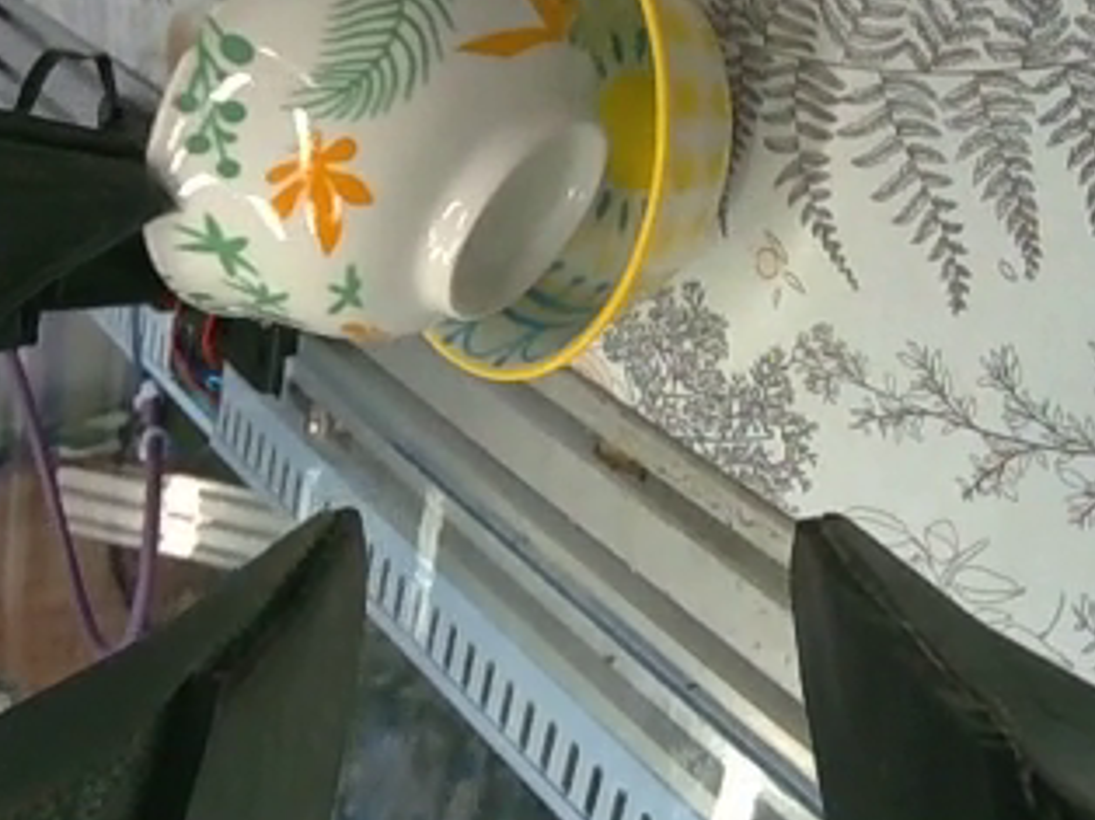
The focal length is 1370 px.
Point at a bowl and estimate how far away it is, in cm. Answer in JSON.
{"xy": [374, 144], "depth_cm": 26.4}
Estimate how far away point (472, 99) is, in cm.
26.8
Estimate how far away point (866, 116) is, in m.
0.312
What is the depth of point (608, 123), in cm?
30.0
